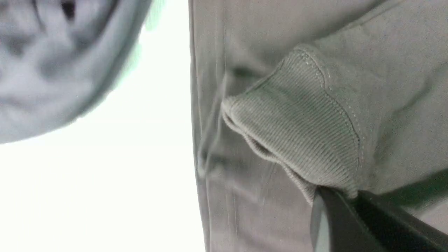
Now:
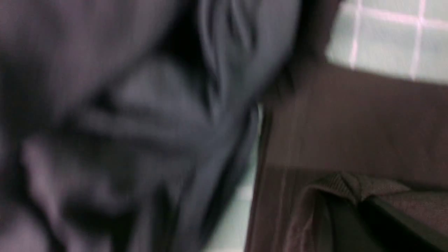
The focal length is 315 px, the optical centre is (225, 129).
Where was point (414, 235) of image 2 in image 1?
on the gripper
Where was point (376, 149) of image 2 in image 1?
out of view
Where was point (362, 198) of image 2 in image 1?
on the gripper
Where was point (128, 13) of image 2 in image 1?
out of view
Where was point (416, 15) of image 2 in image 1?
out of view
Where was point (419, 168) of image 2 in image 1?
out of view
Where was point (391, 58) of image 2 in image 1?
out of view
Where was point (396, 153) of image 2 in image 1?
out of view
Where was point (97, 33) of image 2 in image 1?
out of view
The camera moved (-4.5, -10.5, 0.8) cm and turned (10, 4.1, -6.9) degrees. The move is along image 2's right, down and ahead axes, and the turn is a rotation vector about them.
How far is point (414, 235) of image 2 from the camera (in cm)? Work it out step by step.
Match in image 1: it moves with the camera, so can't triangulate
Depth ≈ 8.9 cm
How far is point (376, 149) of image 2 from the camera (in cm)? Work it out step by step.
Match in image 1: out of view, so can't triangulate
Depth ≈ 20.8 cm
